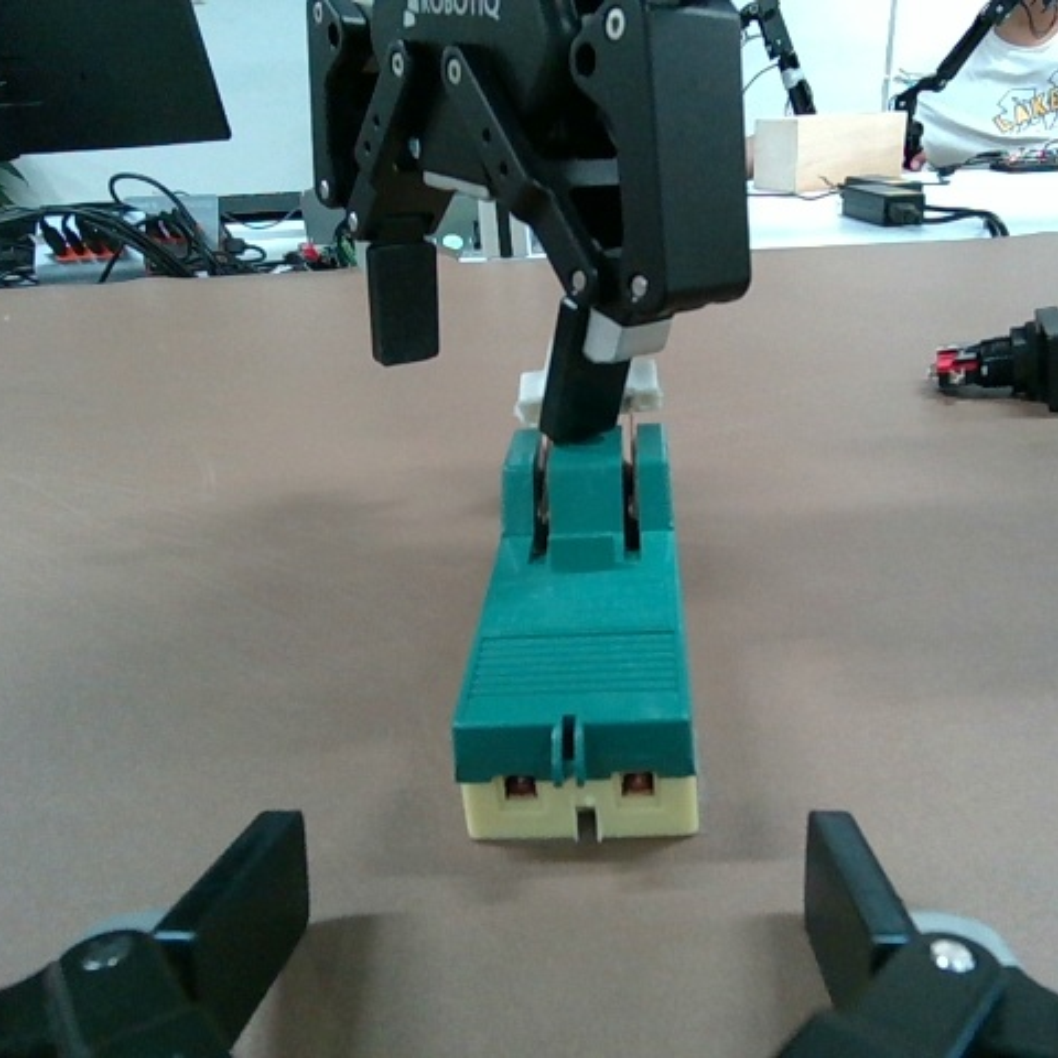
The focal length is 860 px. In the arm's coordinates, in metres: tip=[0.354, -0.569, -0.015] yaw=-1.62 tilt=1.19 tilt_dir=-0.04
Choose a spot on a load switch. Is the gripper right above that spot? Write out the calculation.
Load switch: pixel (571, 660)
Going straight down, the gripper lands at: (557, 861)
Offset right in the image ≈ 0.004 m
Offset up in the image ≈ 0.016 m
Image right, in the arm's axes = (cos(yaw), sin(yaw)) = (cos(-1.62), sin(-1.62)) = (-0.049, -0.999)
Image up, in the arm's axes = (-sin(yaw), cos(yaw)) = (0.999, -0.049)
Move = offset right * image right + offset up * image up = 0.004 * (-0.049, -0.999) + 0.016 * (0.999, -0.049) = (0.016, -0.005) m
Goal = tip + move = (0.354, -0.569) + (0.016, -0.005) = (0.370, -0.574) m
Distance to move = sqrt(0.016^2 + (-0.005)^2) = 0.017 m
Lined up (within 0.02 m)? 0.017 < 0.02, so yes
